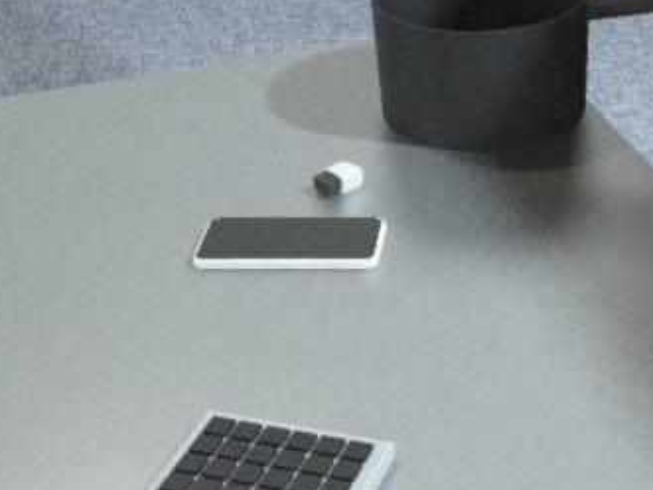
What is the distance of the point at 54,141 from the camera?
4.360 ft

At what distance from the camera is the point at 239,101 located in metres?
1.373

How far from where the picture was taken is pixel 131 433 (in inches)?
36.67

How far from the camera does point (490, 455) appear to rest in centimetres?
87.5

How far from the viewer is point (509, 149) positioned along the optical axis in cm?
123.5

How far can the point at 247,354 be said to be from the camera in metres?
0.997
